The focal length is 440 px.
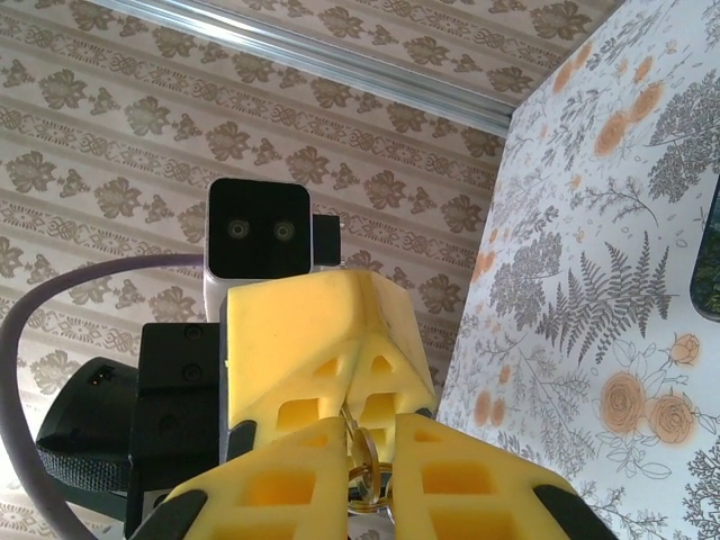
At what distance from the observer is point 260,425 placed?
0.096m

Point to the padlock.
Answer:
[366,501]

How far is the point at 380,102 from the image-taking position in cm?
75.4

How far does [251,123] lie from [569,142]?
49.6cm

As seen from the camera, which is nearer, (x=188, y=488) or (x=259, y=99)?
(x=188, y=488)

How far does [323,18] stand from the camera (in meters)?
0.661

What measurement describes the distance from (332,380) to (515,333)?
1.333 feet

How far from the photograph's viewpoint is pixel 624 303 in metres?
0.309

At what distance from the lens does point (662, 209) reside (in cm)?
29.9

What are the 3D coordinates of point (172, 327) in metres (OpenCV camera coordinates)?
(-0.066, 0.020, 0.152)

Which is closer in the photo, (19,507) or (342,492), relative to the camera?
(342,492)

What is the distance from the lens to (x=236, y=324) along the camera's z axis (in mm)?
102

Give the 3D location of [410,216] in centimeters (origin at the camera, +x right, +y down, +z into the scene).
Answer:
(7.9, -9.0, 74.4)

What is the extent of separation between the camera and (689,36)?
325 millimetres

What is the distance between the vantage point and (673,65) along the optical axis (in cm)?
33.2

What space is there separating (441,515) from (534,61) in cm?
69.5

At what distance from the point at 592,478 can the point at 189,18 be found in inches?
32.29
